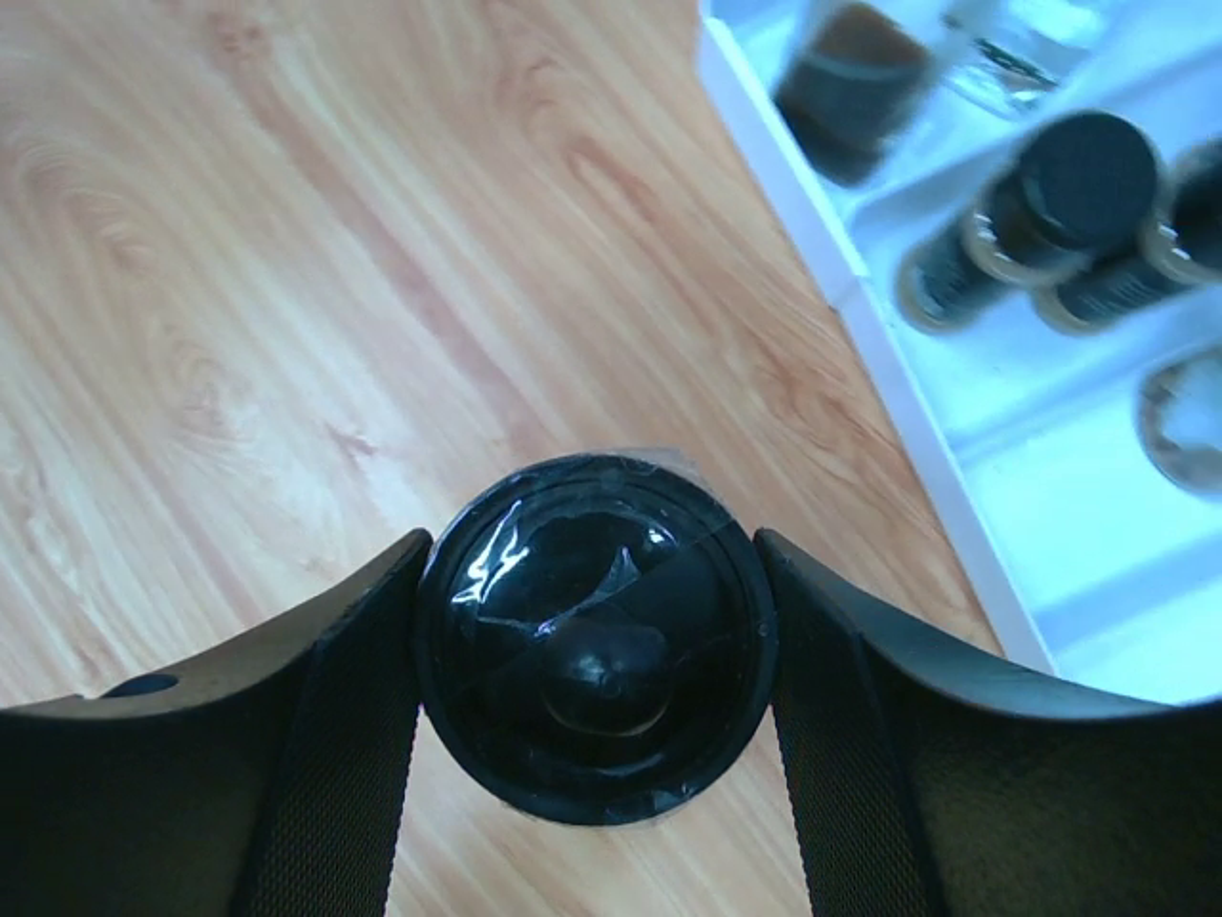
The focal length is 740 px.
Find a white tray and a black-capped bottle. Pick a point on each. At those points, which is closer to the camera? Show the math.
White tray: pixel (1093, 562), depth ≈ 29.8 cm
Black-capped bottle: pixel (1079, 186), depth ≈ 20.6 cm
Depths: 20.6 < 29.8
Closer: black-capped bottle
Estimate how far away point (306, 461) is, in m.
0.315
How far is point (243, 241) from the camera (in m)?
0.324
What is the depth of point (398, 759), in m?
0.118
